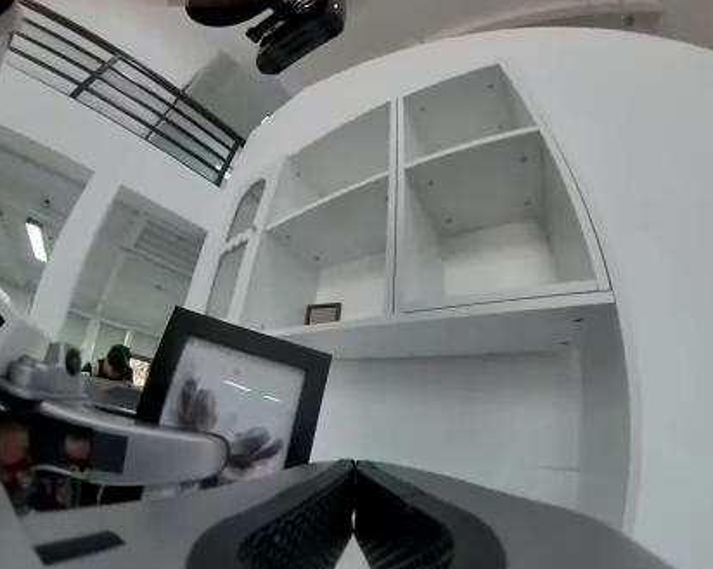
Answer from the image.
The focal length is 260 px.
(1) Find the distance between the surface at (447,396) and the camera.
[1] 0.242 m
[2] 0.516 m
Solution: 2
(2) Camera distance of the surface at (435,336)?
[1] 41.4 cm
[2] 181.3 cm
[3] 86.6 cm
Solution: 1
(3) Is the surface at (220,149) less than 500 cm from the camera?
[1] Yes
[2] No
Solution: 1
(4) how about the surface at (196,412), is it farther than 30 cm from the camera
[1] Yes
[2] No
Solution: 2
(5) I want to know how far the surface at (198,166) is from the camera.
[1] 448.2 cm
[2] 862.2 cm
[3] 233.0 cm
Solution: 3
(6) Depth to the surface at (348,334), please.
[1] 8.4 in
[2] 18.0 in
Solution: 2
